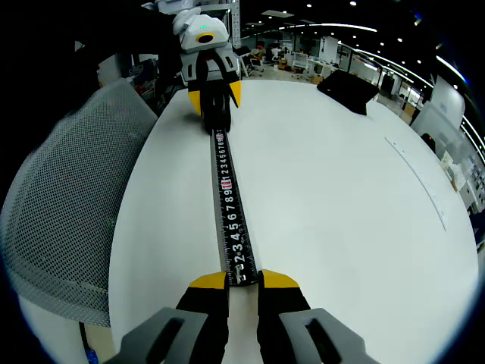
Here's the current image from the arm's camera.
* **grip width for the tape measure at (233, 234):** 3 centimeters
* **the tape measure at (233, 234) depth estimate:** 14 centimeters
